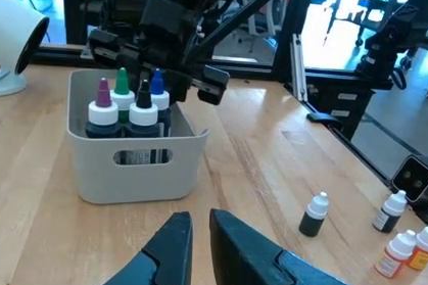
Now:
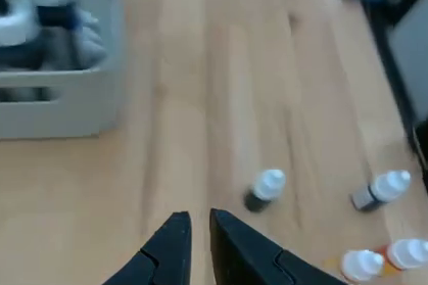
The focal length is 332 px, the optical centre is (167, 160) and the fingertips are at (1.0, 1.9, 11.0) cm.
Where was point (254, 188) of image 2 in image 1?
[307, 209]
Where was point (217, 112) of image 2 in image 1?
[258, 183]
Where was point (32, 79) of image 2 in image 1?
[159, 142]
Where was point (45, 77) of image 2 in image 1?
[167, 141]
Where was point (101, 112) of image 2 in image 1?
[190, 176]
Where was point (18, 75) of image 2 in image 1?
[148, 139]
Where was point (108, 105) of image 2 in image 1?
[194, 172]
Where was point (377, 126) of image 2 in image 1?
[368, 185]
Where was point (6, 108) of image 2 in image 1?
[132, 170]
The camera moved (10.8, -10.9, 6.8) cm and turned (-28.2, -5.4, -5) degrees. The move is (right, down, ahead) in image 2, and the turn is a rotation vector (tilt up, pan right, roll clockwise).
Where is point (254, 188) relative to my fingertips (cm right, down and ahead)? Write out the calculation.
In image 1: (307, 209)
Lens distortion: small
Without the rotation = (307, 209) rotated by (28.2, 5.4, 5) degrees = (355, 54)
Parallax in y = 54 - 188 = -134 px
Pixels from centre = 54 - 160 = -106 px
Depth = (focal length * move down - pixels from centre * move ahead) / parallax = (332 * (-10.9) - (-106) * 6.8) / (-134) = (-3618.8 - (-720.8)) / (-134) = -2898 / (-134) = 21.6 cm
Right of the camera = (x - centre x) * depth / focal length = (254 - 167) * 21.6 / 332 = 5.7 cm
Down from the camera = (y - centre y) * depth / focal length = (188 - 160) * 21.6 / 332 = 1.8 cm
Offset = (right, down, depth) - fingertips = (5.7, 1.8, 21.6) - (1.0, 1.9, 11.0) = (4.7, -0.1, 10.6) cm
Would the fingertips close on that exact spot? no
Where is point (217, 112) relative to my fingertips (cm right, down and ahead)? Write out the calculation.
In image 1: (258, 183)
Lens distortion: small
Without the rotation = (258, 183) rotated by (28.2, 5.4, 5) degrees = (308, 19)
Parallax in y = 19 - 112 = -93 px
Pixels from centre = 19 - 160 = -141 px
Depth = (focal length * move down - pixels from centre * move ahead) / parallax = (332 * (-10.9) - (-141) * 6.8) / (-93) = (-3618.8 - (-958.8)) / (-93) = -2660 / (-93) = 28.6 cm
Right of the camera = (x - centre x) * depth / focal length = (217 - 167) * 28.6 / 332 = 4.3 cm
Down from the camera = (y - centre y) * depth / focal length = (112 - 160) * 28.6 / 332 = -4.1 cm
Offset = (right, down, depth) - fingertips = (4.3, -4.1, 28.6) - (1.0, 1.9, 11.0) = (3.3, -6.0, 17.6) cm
Would the fingertips close on that exact spot? no
